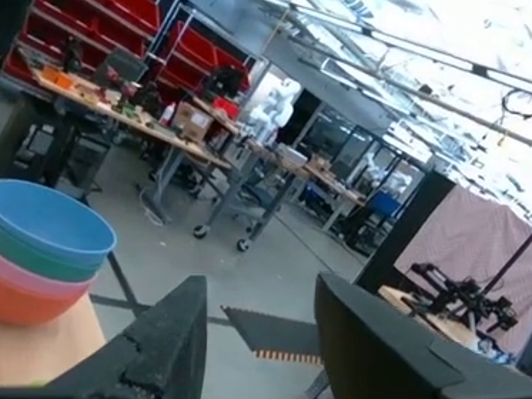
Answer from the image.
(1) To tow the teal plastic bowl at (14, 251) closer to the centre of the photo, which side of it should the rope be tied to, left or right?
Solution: Right
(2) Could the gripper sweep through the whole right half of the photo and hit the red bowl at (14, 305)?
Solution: No
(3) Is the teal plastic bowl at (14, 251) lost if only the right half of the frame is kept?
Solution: Yes
